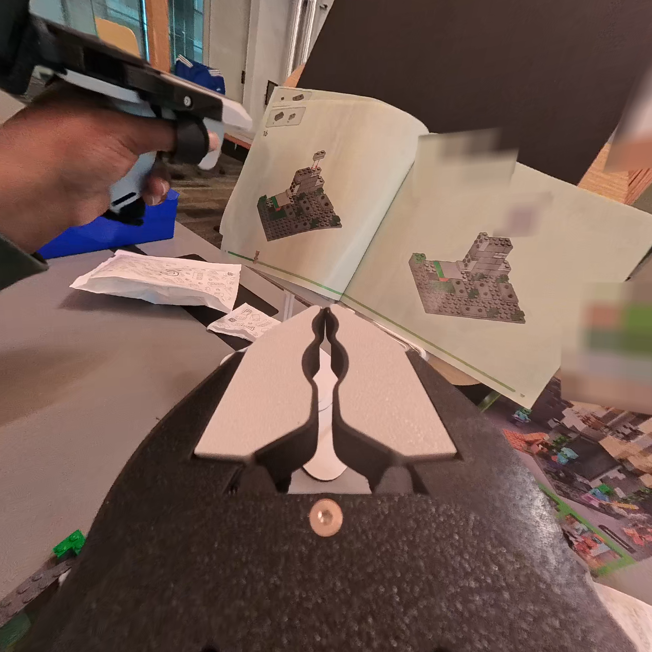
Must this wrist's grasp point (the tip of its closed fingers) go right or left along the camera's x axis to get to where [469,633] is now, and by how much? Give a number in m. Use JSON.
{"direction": "right", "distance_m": 0.020}

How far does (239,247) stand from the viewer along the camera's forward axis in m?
0.307

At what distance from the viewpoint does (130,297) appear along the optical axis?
1.374 ft

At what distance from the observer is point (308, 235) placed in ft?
0.837

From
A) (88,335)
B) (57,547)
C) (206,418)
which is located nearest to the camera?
(206,418)

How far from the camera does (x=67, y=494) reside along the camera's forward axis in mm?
238

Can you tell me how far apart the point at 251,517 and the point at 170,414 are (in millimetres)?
39

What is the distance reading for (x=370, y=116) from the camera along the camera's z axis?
0.244 metres

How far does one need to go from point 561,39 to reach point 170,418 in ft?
1.232

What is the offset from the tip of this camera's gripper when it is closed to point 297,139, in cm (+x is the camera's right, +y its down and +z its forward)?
(-2.9, -18.1, 13.4)

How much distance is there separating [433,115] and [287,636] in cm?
33.1

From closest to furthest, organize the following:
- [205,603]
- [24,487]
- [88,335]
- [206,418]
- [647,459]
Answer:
[205,603] < [206,418] < [24,487] < [647,459] < [88,335]

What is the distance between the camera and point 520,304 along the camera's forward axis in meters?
0.236

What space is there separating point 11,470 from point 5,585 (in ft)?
0.295

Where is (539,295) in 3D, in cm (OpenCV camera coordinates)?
(18.1, -2.6, 23.2)

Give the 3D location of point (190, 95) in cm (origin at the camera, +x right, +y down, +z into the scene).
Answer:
(-9.4, -16.0, 19.0)

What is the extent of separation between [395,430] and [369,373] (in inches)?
0.84

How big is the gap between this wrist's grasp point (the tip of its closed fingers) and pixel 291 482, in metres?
0.241

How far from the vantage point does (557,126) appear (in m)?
0.224

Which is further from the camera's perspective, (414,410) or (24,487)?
(24,487)

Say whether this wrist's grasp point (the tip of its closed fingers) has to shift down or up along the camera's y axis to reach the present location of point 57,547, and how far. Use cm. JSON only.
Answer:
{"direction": "down", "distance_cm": 17.2}

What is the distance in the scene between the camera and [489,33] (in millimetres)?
235

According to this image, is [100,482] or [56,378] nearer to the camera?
[100,482]

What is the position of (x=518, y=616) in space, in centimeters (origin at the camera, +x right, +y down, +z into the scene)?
(2.7, 4.1, 3.9)

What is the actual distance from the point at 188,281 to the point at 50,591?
393 millimetres

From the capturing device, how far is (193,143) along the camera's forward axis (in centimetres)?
21.0

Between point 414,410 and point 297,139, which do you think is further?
point 297,139
